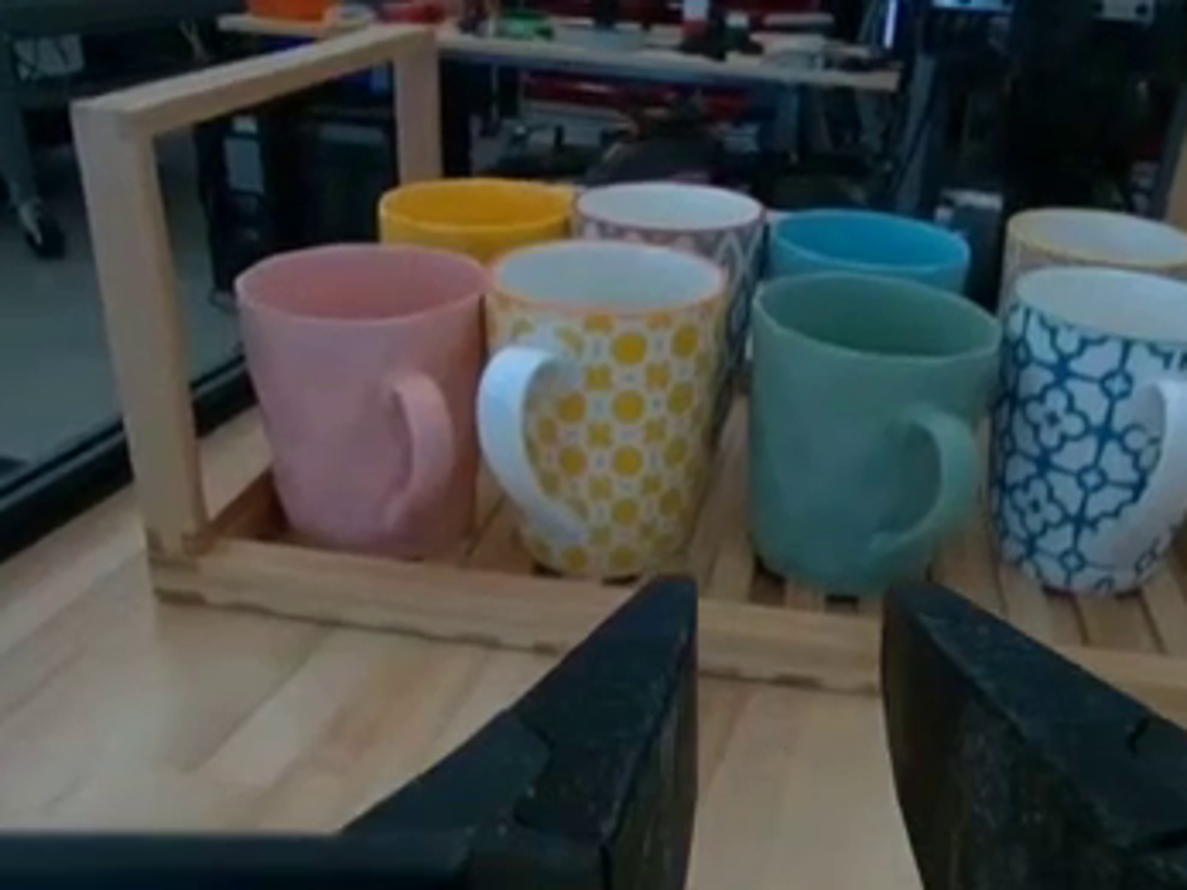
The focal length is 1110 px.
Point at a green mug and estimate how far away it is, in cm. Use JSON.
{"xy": [853, 522], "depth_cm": 37.7}
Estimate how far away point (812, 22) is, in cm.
348.0
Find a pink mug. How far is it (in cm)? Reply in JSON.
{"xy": [391, 419], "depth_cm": 36.8}
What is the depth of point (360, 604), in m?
0.374
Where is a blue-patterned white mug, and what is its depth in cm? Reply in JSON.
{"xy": [1127, 344], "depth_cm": 36.3}
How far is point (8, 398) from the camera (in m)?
2.587
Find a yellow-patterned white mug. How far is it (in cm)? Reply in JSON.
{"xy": [603, 480], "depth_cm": 38.1}
